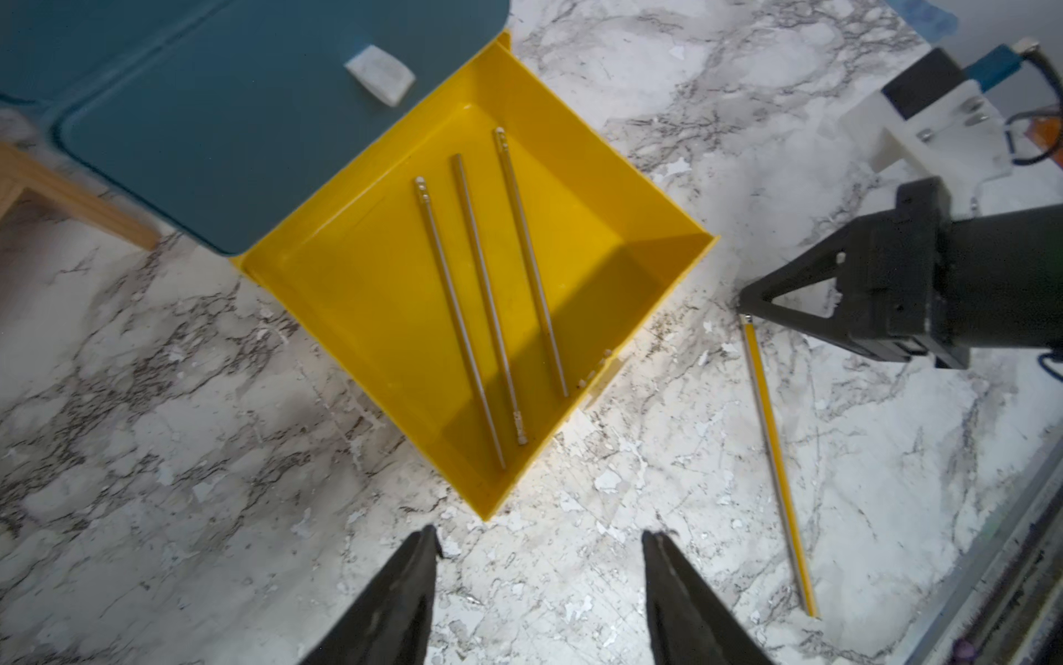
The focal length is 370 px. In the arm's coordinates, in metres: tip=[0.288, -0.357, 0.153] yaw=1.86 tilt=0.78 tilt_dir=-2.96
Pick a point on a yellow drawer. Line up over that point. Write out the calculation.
Yellow drawer: at (345, 261)
Spot straight below the gripper: (514, 500)
Gap right in the picture ≈ -0.113 m
Gap up in the picture ≈ 0.139 m
Picture right, in the arm's axes = (cos(yaw), sin(yaw)) = (cos(1.86), sin(1.86)) = (-0.285, 0.958)
Picture up, in the arm's axes = (-sin(yaw), cos(yaw)) = (-0.958, -0.285)
Move = gap right · picture right + gap up · picture up = -0.113 · (-0.285, 0.958) + 0.139 · (-0.958, -0.285) = (-0.101, -0.148) m
New position = tip + move = (0.288, -0.357) + (-0.101, -0.148) = (0.187, -0.505) m
Distance to move = √((-0.101)² + (-0.148)²) = 0.179 m
Lined up before moving (within 0.02 m)? 0.179 ≥ 0.02, so no
